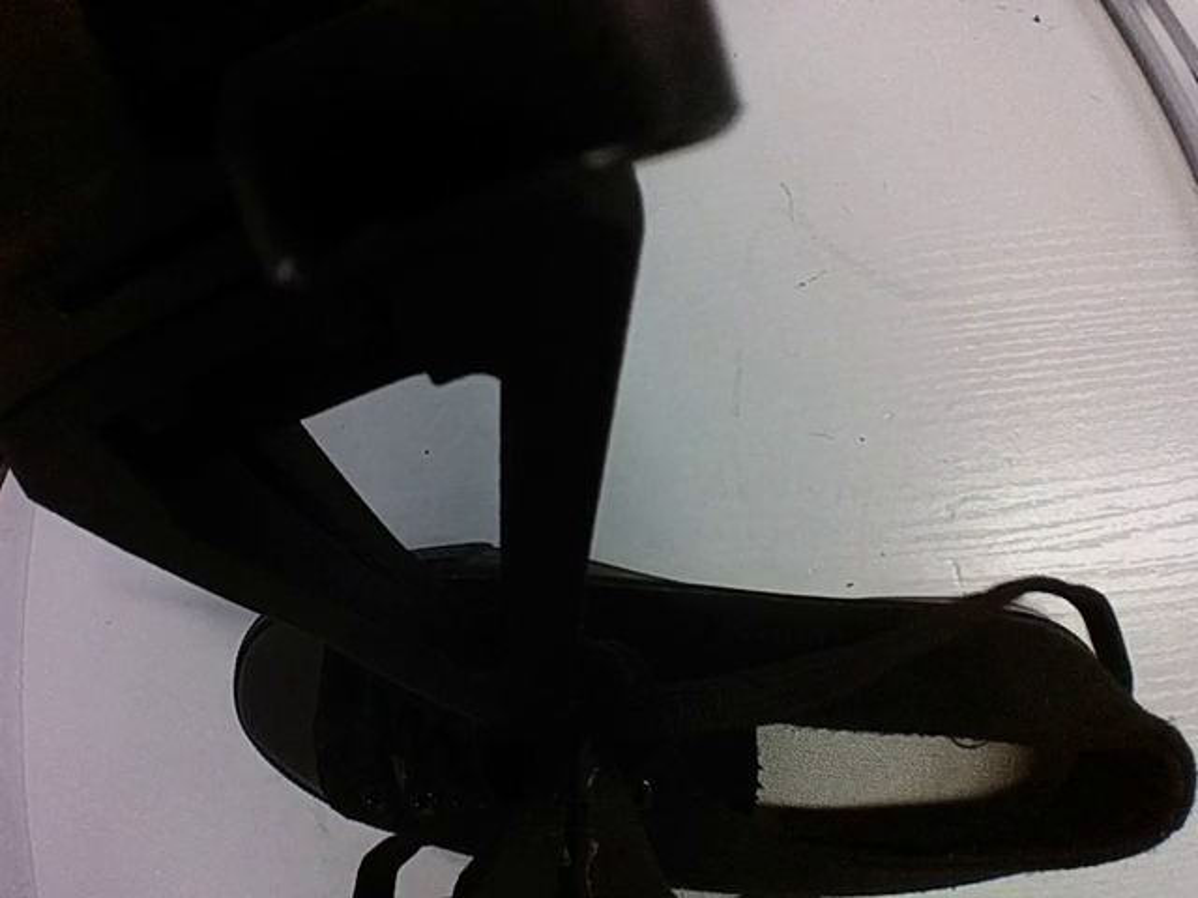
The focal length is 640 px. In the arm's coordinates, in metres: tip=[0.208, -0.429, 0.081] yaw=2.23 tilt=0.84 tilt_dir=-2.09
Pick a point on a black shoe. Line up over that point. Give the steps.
Black shoe: pixel (714, 693)
Going straight down, the gripper lands at: (629, 741)
Gap right in the picture ≈ 0.015 m
Gap up in the picture ≈ 0.009 m
Picture right, in the arm's axes = (cos(yaw), sin(yaw)) = (cos(2.23), sin(2.23)) = (-0.612, 0.790)
Picture up, in the arm's axes = (-sin(yaw), cos(yaw)) = (-0.790, -0.612)
Move = gap right × picture right + gap up × picture up = 0.015 × (-0.612, 0.790) + 0.009 × (-0.790, -0.612) = (-0.016, 0.006) m
New position = tip + move = (0.208, -0.429) + (-0.016, 0.006) = (0.192, -0.423) m
Distance to move = √((-0.016)² + 0.006²) = 0.017 m
Lined up before the move (within 0.02 m)? 0.017 < 0.02, so yes
